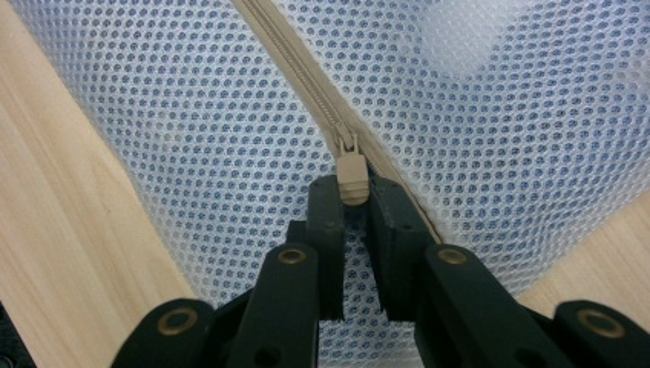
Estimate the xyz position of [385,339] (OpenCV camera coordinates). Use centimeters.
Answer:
(1.7, 4.4, 9.4)

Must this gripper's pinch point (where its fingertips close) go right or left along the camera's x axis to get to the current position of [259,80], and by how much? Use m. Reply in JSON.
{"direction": "left", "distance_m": 0.030}

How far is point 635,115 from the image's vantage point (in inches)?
3.55

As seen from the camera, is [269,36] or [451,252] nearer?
[451,252]

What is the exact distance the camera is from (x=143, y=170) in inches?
4.57

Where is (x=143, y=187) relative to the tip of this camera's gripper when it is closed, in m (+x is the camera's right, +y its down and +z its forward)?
(-0.073, -0.005, 0.006)

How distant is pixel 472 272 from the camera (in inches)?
2.54

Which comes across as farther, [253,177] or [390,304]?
[253,177]

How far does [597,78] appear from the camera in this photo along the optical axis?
9.3 cm

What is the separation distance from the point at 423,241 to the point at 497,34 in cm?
7.4

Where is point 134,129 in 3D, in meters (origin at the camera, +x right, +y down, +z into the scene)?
(-0.068, -0.019, 0.118)

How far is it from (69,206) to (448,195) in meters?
0.15

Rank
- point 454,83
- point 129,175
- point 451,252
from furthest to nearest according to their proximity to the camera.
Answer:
point 129,175
point 454,83
point 451,252

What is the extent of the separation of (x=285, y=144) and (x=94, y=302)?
0.11m

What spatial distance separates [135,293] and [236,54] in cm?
10.4

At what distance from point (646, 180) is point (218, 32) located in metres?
0.14

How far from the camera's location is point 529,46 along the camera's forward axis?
100 millimetres

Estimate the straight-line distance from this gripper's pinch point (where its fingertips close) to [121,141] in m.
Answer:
0.09

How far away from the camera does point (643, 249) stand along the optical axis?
0.12 meters

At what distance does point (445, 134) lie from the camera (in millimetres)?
100

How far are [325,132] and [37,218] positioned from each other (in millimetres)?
133

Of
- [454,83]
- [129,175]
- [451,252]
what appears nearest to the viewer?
[451,252]

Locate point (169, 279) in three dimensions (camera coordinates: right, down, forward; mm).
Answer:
(-63, 39, 136)

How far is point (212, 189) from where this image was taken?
108mm

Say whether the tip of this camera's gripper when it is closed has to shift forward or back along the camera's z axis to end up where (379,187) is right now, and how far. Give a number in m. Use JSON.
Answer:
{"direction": "back", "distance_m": 0.022}

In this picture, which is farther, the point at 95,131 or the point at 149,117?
the point at 95,131

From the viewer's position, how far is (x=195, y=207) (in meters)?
0.11
